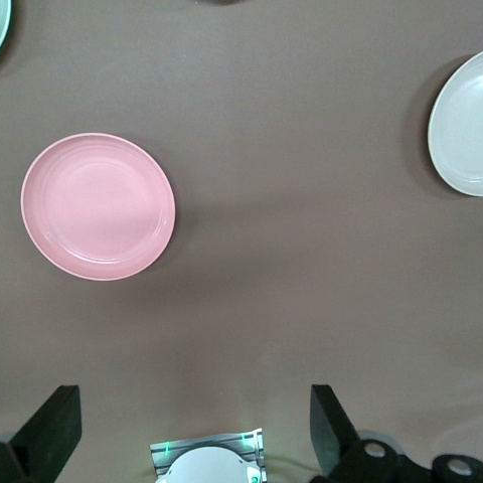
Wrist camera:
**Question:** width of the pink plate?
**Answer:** 0.198 m

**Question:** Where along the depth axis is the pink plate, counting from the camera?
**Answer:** 0.534 m

